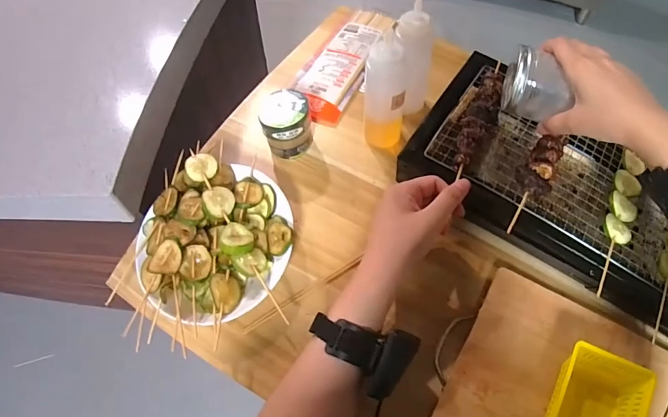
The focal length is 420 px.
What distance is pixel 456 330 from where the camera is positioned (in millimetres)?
445

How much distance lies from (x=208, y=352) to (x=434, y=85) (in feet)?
1.620

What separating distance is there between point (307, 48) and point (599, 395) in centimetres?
65.9

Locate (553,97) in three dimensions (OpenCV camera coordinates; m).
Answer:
(0.229, -0.127, 0.401)

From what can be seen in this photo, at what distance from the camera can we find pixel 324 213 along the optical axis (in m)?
0.529

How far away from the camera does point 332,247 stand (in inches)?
19.98

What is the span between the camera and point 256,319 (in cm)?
47.3

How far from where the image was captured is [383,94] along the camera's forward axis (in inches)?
18.75

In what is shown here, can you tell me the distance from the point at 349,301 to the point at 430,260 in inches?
5.65

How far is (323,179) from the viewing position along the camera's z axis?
0.554m

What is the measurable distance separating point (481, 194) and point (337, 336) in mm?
260

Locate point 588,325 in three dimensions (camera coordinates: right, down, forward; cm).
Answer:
(29.8, 13.4, 42.0)

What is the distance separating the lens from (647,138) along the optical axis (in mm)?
285

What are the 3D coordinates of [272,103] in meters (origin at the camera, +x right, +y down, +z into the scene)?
(-0.094, -0.158, 0.615)

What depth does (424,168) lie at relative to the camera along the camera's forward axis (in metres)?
0.481

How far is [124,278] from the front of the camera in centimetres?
51.5
